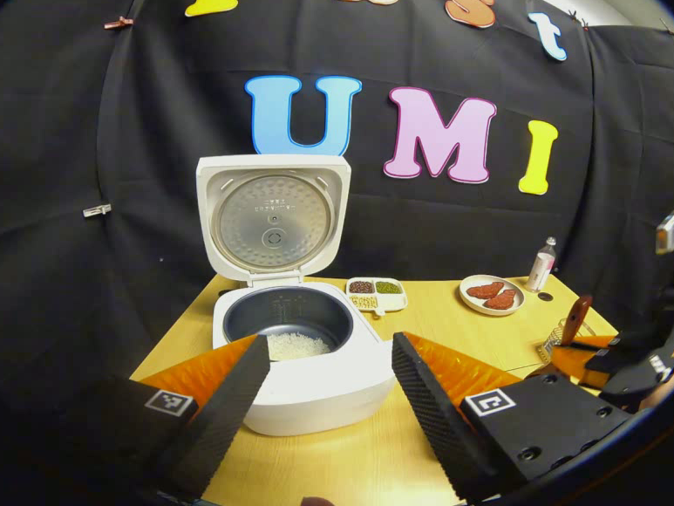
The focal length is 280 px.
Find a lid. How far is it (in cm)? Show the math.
Pixel: (272, 195)
Edges: (200, 219), (343, 219)
Size in the image = 343 − 200 = 143 px
Physical size ≈ 24.0 cm
Depth = focal length × physical size ÷ size in the image = 280 × 24.0 ÷ 143 = 47.0 cm
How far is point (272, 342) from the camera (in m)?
0.47
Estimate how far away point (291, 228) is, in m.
0.47
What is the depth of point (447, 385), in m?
0.08
